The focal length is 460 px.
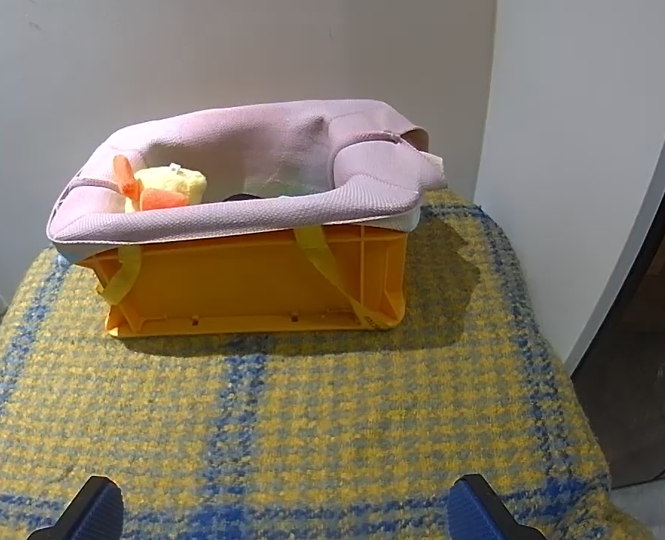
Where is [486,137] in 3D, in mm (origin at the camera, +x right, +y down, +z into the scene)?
(209, -184, 582)

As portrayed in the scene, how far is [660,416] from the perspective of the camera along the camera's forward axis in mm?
809

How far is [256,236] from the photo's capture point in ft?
1.067

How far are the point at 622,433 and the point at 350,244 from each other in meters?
0.831

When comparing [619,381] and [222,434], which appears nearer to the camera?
[222,434]

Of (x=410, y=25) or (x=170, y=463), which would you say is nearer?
(x=170, y=463)

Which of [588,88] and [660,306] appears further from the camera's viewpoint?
[660,306]

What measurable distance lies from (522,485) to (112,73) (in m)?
0.623

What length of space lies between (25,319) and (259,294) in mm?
283

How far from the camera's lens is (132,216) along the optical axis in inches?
12.23

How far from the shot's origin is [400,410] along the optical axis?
342 mm

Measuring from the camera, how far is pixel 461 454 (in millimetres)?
312

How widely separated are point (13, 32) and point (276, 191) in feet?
1.392

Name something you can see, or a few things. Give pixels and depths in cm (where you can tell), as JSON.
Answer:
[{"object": "pink knitted bag", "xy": [233, 195]}, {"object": "orange plastic crate", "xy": [256, 285], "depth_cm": 37.6}]

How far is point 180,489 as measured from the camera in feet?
0.960

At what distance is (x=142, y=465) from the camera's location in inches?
12.08

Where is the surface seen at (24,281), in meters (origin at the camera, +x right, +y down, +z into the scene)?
(-0.379, -0.001, 0.479)

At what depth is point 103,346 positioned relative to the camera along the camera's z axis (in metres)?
0.395
